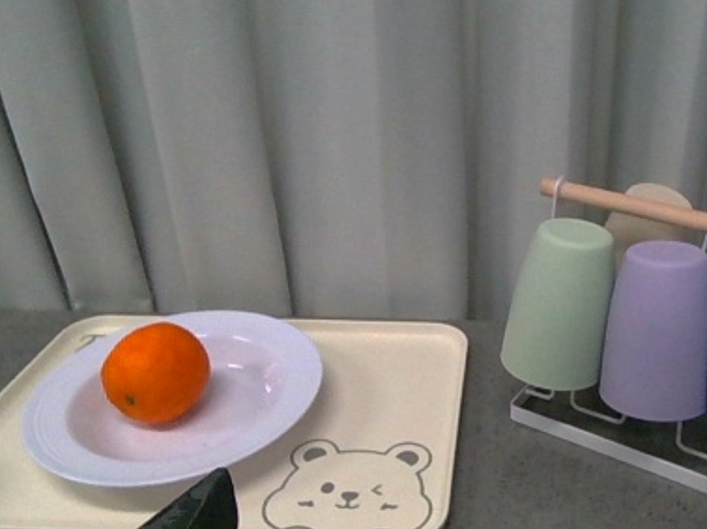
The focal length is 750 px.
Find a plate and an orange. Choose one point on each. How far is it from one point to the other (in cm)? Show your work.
Plate: pixel (268, 369), depth ≈ 64.8 cm
Orange: pixel (156, 372), depth ≈ 55.4 cm
Offset across the image ≈ 5.9 cm
Depth offset = 64.8 − 55.4 = 9.4 cm
Distance = √(offset across the image² + depth offset²) = √(5.9² + 9.4²) = 11.1 cm
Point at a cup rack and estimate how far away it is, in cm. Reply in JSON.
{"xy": [679, 453], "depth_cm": 54.7}
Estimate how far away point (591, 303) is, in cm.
50.7
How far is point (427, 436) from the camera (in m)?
0.579
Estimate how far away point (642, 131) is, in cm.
66.8
